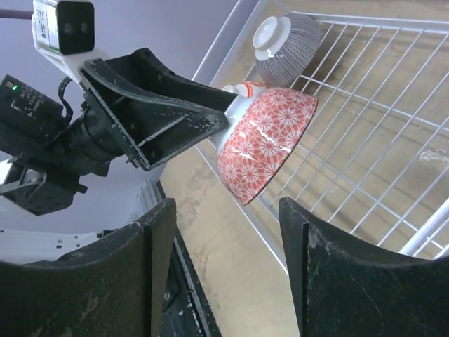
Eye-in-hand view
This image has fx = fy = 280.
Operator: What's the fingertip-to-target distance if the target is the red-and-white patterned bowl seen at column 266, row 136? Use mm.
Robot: about 69 millimetres
